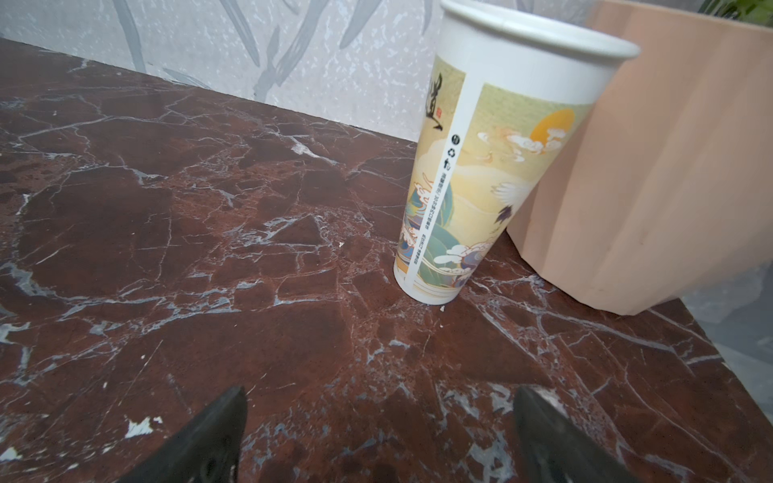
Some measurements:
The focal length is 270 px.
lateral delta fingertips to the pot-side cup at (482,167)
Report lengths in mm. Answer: 51 millimetres right, roughly.
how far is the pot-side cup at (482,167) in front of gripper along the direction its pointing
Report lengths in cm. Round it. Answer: That'd be 7 centimetres.
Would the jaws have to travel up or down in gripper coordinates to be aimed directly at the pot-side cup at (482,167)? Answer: Go up.
